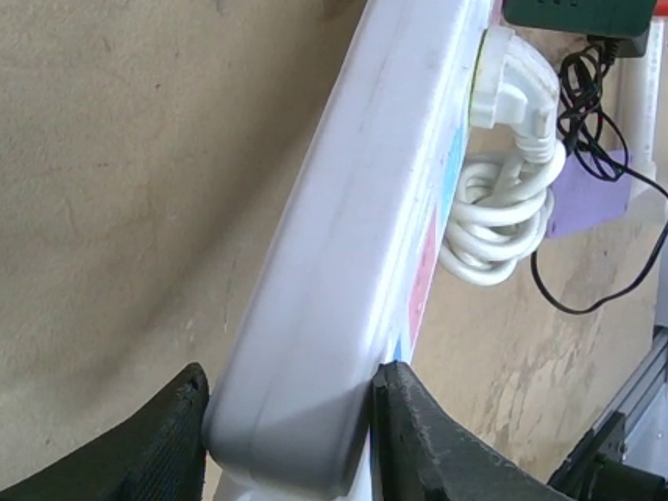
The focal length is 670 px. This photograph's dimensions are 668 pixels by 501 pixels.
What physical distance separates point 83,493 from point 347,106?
11.3 centimetres

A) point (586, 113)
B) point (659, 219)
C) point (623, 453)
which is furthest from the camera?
point (623, 453)

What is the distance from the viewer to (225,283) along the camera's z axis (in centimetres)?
23.9

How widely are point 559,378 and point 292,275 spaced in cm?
45.8

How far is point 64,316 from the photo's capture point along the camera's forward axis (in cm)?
19.2

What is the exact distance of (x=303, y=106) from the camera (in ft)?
0.845

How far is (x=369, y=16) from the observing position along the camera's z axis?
18.1 centimetres

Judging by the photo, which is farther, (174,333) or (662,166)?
(662,166)

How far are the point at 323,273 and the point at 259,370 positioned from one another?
0.97 inches

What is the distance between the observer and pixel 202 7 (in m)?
0.214

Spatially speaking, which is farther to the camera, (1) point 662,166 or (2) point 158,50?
(1) point 662,166

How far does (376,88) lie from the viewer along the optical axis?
0.551 feet

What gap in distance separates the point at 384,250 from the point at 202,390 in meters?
0.048

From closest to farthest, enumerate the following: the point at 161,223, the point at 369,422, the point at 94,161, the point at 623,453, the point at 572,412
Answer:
the point at 369,422 → the point at 94,161 → the point at 161,223 → the point at 572,412 → the point at 623,453

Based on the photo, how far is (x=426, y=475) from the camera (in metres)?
0.088

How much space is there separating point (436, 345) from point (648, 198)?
29.0 cm

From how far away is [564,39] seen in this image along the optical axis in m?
0.443

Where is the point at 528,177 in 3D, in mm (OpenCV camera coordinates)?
(75, -28, 260)

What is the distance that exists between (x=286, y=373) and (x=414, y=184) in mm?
53

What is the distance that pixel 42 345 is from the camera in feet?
0.616

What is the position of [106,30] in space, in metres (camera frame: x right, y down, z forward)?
(-0.064, -0.062, 0.189)

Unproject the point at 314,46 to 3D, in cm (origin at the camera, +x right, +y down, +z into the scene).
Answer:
(-0.7, -7.8, 25.7)

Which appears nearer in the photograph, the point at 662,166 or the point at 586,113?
the point at 586,113
